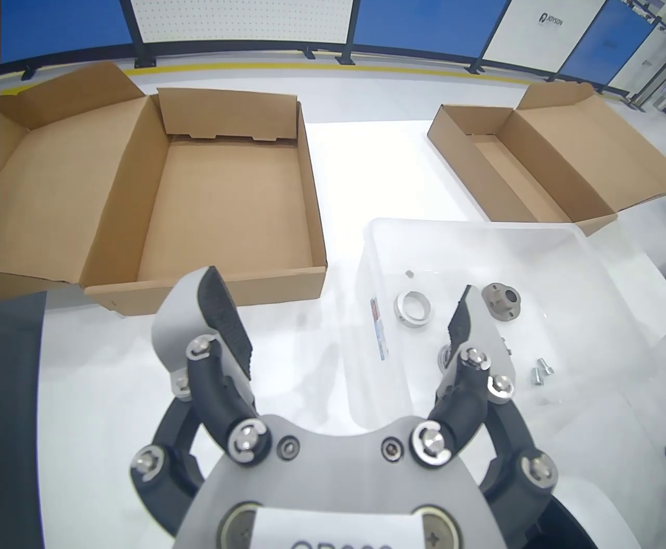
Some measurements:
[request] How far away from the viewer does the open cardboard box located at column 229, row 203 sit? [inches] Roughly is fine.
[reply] 14 in.
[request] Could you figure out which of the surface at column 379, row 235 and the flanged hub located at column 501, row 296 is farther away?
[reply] The flanged hub located at column 501, row 296.
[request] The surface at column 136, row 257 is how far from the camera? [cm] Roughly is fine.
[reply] 29 cm.
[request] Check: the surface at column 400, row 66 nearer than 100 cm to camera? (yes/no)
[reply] No.
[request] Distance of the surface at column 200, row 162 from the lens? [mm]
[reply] 387 mm.
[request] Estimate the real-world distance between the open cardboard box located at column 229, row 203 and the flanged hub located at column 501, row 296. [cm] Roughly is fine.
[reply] 39 cm.
